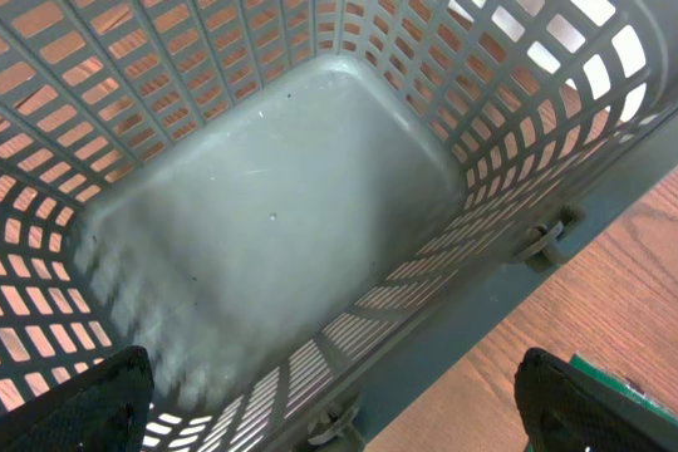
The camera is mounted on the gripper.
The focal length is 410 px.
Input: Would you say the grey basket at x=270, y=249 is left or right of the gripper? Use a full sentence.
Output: In this image, the grey basket at x=270, y=249 sits on the gripper's left.
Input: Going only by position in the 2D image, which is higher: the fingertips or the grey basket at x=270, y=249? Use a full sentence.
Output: The grey basket at x=270, y=249 is higher in the 2D image.
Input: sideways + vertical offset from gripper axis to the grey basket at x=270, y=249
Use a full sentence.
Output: Aligning the claw with the grey basket at x=270, y=249 in gripper coordinates takes 60 mm to the left and 122 mm down.
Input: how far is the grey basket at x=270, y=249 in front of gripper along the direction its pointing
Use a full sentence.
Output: The grey basket at x=270, y=249 lies ahead of the gripper tips, along the gripper axis, by 277 mm.
